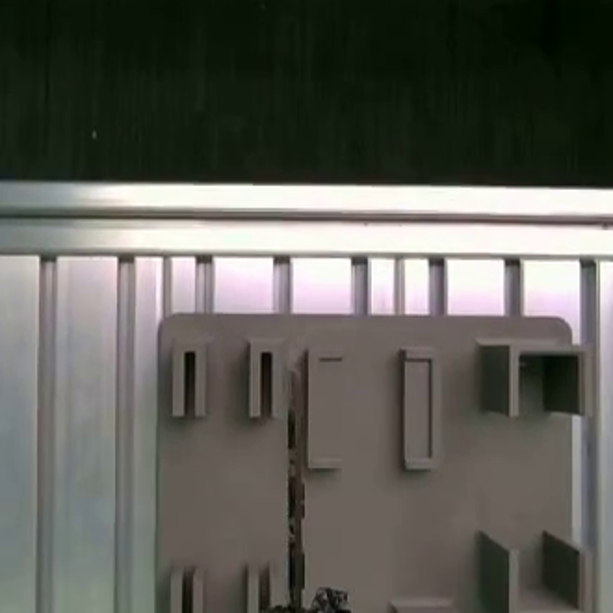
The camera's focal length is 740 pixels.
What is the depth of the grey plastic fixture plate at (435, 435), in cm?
37.2
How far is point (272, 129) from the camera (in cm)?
118.9
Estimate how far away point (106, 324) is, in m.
0.37
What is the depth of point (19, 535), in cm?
36.9
